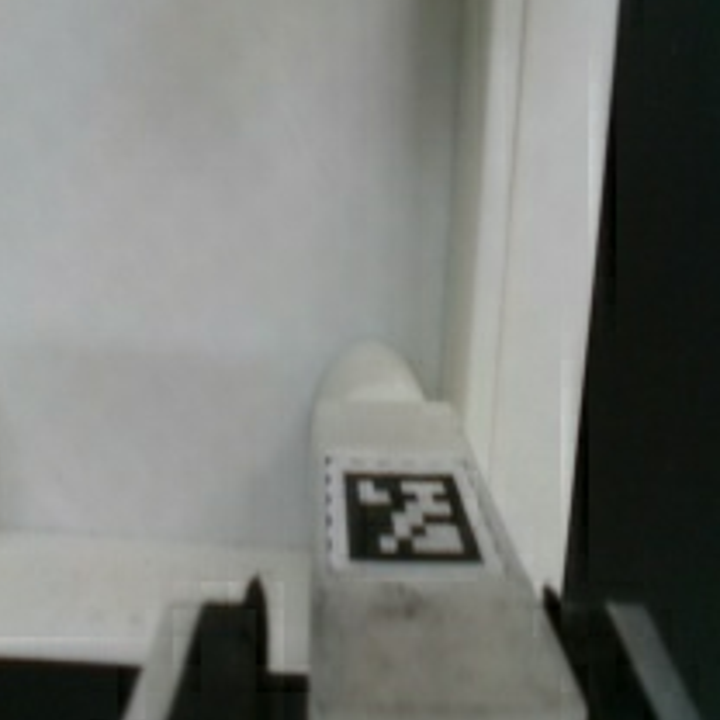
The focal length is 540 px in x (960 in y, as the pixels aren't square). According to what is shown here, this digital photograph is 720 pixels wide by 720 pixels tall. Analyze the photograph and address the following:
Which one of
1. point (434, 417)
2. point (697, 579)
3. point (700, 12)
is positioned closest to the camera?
point (434, 417)

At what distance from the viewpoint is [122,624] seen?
128 mm

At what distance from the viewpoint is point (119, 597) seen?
13.4cm

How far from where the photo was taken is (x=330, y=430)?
10.7 centimetres

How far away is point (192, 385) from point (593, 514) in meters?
0.117

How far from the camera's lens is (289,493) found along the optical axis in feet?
0.504

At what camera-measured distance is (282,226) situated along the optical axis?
0.144 m

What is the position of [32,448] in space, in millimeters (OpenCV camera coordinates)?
(-86, 13, 147)

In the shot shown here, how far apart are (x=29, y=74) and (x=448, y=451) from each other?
113 millimetres

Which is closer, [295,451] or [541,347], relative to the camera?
[541,347]

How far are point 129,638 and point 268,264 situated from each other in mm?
60

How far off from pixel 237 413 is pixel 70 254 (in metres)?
0.047

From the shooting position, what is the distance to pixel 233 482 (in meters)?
0.152

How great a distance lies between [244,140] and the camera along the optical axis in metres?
0.140

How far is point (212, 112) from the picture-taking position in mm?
139

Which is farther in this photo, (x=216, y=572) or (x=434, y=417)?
(x=216, y=572)

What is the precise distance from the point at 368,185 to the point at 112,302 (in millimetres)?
69

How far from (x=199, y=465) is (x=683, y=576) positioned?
0.480 feet

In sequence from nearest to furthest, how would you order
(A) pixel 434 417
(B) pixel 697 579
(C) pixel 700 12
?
(A) pixel 434 417
(C) pixel 700 12
(B) pixel 697 579

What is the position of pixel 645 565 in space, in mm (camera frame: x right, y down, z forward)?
(87, 35, 166)

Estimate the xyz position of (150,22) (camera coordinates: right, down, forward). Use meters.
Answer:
(-0.051, -0.046, 0.135)

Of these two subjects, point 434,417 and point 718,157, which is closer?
point 434,417

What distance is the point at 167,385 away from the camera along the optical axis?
0.483 ft
